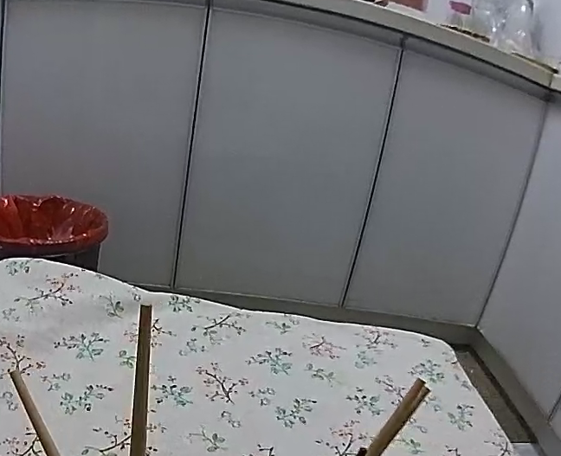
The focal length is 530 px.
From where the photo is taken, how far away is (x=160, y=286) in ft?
3.753

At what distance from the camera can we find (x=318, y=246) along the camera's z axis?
1.180 metres

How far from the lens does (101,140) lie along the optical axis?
39.94 inches

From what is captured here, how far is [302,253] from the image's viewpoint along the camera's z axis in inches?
46.37

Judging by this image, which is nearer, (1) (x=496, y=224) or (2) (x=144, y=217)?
(2) (x=144, y=217)

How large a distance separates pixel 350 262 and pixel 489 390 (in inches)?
18.61

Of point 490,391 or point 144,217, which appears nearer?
point 144,217

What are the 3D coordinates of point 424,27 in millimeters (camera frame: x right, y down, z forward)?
(310, -427, 1035)

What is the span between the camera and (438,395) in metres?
0.565

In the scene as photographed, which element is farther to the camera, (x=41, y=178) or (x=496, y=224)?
(x=496, y=224)

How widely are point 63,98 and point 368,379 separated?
0.780m

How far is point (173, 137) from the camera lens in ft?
3.408

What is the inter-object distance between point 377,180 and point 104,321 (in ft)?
2.483

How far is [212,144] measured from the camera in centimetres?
105.9

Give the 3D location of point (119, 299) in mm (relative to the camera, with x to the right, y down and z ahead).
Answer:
(-179, 78, 572)

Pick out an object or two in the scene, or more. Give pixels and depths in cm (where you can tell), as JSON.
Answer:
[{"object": "red liner", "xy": [37, 229]}, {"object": "flowered tablecloth", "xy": [267, 381], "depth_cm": 51.8}]

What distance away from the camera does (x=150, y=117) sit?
101.6 cm

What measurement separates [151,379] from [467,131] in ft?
3.076
